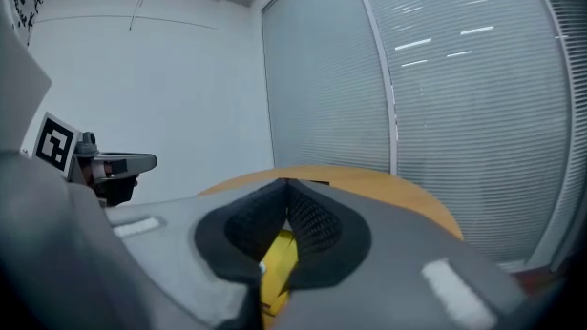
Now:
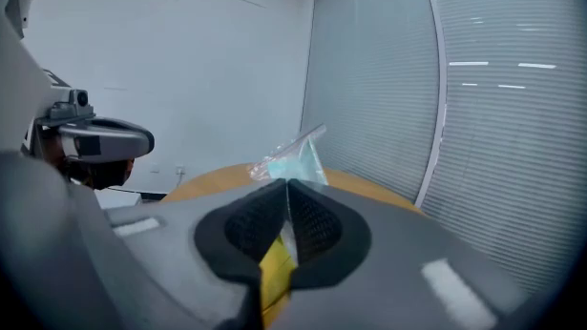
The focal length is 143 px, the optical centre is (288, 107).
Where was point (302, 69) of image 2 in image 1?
[260, 81]
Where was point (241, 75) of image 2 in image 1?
[203, 98]
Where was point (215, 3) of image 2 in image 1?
[166, 30]
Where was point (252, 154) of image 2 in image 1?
[231, 174]
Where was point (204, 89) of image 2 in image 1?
[168, 118]
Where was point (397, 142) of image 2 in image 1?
[359, 125]
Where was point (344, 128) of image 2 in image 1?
[310, 126]
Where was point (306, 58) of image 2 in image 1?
[263, 70]
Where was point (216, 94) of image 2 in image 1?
[181, 122]
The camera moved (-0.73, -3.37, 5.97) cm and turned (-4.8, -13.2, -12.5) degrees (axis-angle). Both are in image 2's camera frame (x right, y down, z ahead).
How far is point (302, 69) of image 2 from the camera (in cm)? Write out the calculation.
Match in image 1: (260, 81)
Lens distortion: small
Corrected for the turn = (260, 81) rotated by (4.8, 13.2, 12.5) degrees = (300, 67)
Disparity in x = 300 - 302 = -2 px, too small to triangulate
Depth: about 147.3 cm
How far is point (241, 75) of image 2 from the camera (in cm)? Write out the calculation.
Match in image 1: (203, 98)
Lens distortion: too large to triangulate
Depth: about 135.2 cm
